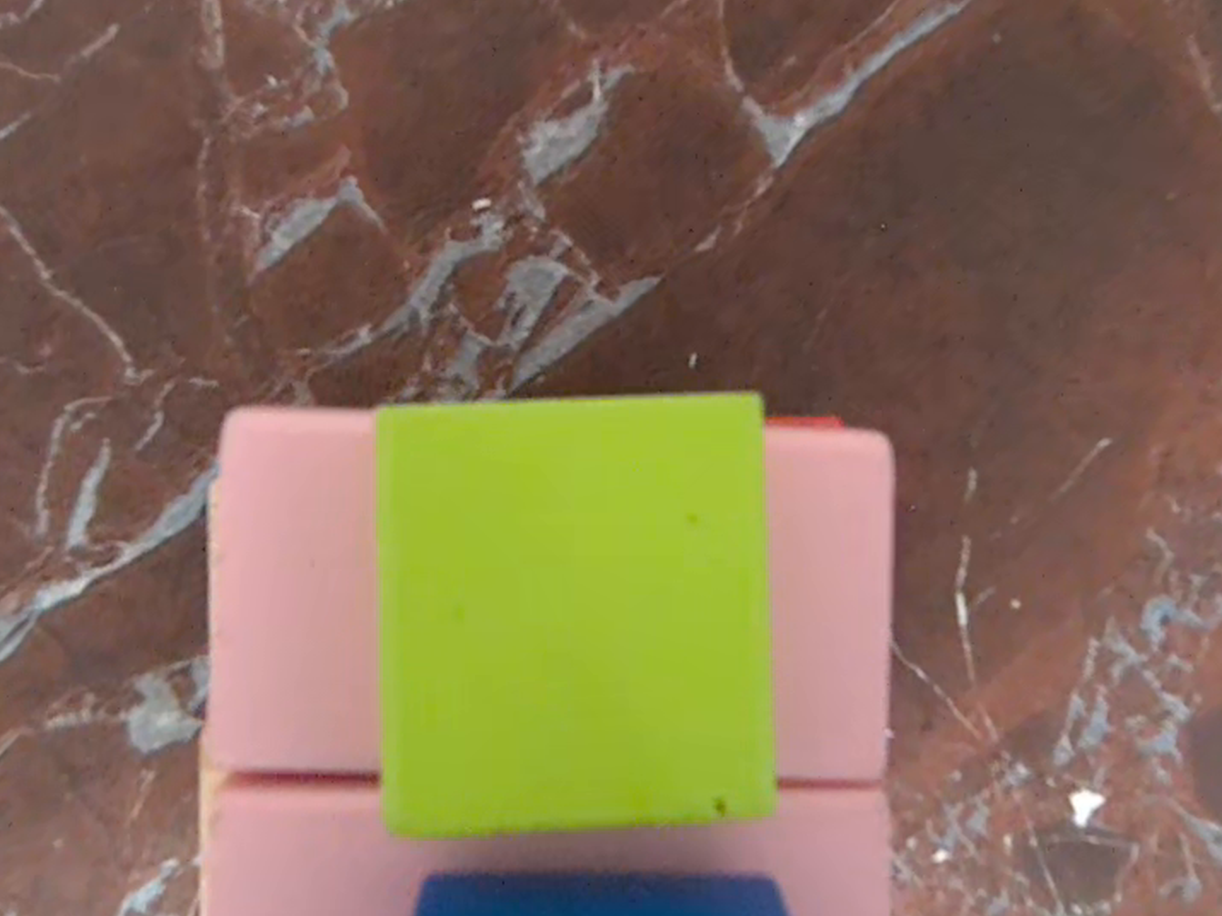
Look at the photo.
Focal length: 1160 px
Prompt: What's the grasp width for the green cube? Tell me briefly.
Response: Something like 29 mm.

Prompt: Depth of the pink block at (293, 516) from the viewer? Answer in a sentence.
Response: The depth is 102 mm.

